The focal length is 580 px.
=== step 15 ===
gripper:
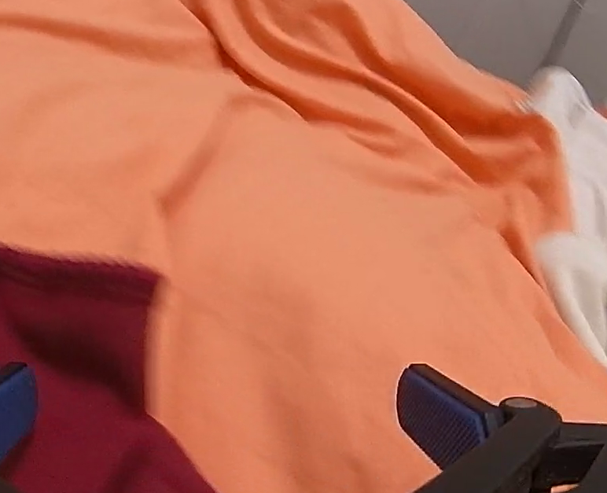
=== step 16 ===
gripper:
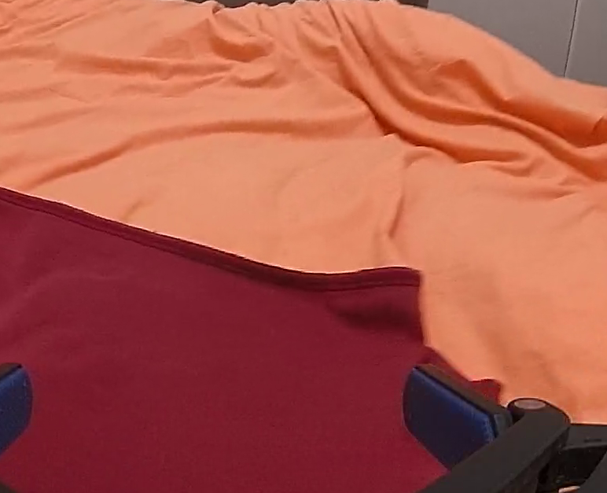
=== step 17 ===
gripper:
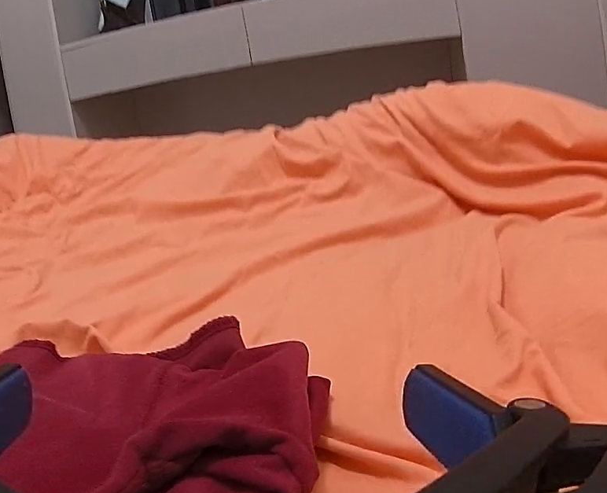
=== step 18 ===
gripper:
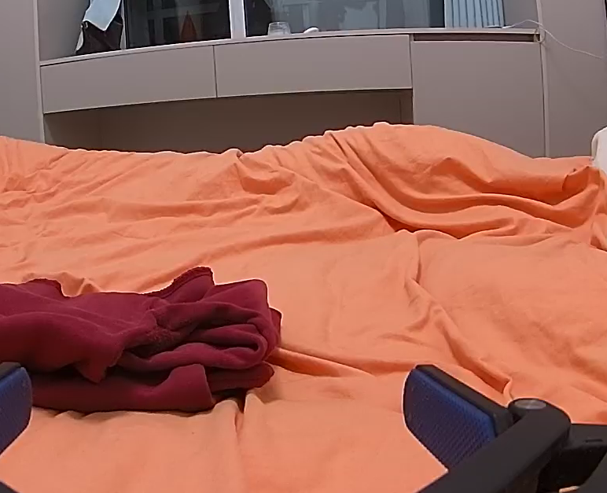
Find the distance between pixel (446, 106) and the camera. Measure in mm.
1938 millimetres

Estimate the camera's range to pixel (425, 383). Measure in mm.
127 millimetres

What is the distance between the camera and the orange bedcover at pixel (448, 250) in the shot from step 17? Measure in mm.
633 millimetres

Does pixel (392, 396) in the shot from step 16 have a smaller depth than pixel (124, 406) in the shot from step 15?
no

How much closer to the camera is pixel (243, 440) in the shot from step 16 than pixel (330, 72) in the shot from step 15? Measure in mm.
361 millimetres

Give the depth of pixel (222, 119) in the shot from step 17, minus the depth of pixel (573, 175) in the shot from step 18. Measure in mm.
1214 millimetres

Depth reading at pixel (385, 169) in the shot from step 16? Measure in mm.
580 millimetres

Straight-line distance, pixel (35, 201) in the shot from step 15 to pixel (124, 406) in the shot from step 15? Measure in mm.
141 millimetres

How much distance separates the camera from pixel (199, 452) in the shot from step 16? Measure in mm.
236 millimetres

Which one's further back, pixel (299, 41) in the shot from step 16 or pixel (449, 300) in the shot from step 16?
pixel (299, 41) in the shot from step 16

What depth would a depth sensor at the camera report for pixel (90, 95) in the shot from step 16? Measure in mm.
760 millimetres

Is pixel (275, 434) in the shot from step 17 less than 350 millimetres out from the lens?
yes

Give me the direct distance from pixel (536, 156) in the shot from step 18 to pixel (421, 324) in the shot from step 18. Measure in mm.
1618 millimetres

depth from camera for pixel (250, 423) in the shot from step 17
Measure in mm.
266 millimetres

